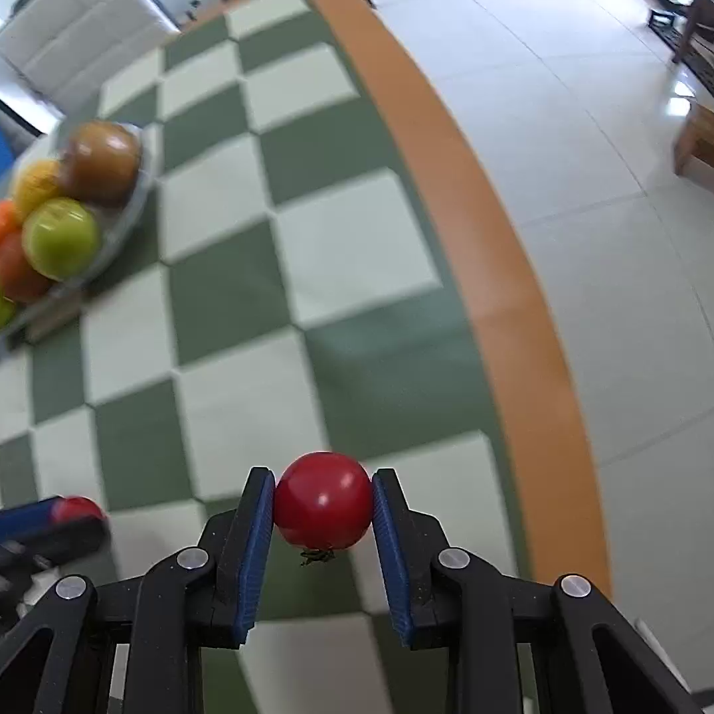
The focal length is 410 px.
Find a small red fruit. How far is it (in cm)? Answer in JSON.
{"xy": [322, 501], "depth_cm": 10.4}
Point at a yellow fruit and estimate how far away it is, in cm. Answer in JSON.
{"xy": [38, 180], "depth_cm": 22.5}
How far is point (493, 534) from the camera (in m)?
0.16
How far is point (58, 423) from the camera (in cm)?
25.4
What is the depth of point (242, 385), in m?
0.21
